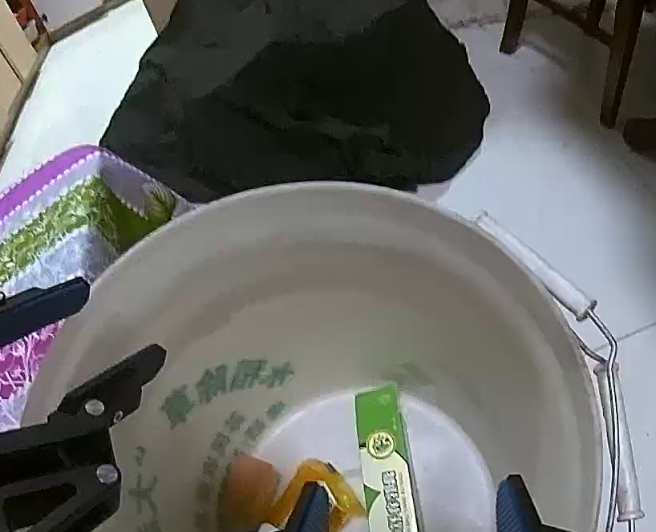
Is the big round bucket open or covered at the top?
The bucket is open at the top.
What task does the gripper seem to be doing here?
It seems to be putting items into a bucket or picking them out of it.
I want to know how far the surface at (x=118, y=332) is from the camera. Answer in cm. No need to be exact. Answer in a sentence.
The surface at (x=118, y=332) lies at roughly 23 cm from the camera.
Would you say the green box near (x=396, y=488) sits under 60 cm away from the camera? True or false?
true
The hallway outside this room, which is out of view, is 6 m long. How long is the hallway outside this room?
The hallway is 6 m long.
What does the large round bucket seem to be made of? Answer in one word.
Plastic
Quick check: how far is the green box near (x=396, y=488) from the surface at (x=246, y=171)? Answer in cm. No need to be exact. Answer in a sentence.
The distance separating the green box near (x=396, y=488) and the surface at (x=246, y=171) is roughly 81 cm.
